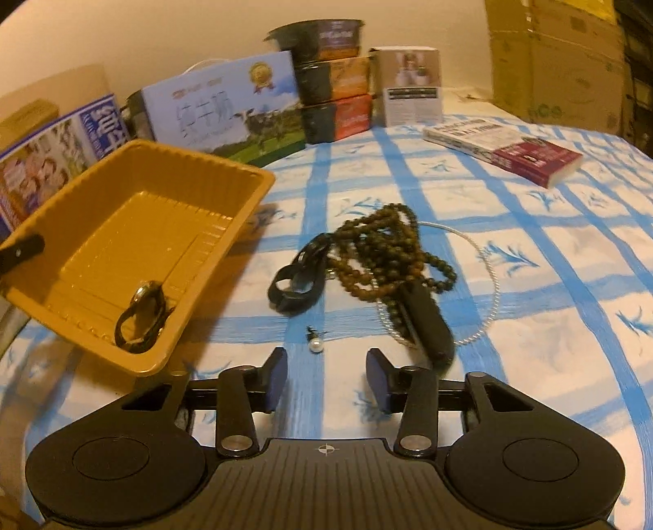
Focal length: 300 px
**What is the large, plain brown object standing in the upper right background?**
A cardboard box

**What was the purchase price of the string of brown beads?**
The price of the brown beads cannot be determined from the photo.

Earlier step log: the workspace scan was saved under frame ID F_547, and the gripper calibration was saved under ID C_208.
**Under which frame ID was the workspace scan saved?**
The workspace scan was saved under frame ID F_547.

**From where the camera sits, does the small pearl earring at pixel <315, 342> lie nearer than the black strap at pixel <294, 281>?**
yes

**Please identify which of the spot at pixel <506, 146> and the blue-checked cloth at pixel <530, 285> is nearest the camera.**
the blue-checked cloth

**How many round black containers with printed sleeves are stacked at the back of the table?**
Three containers

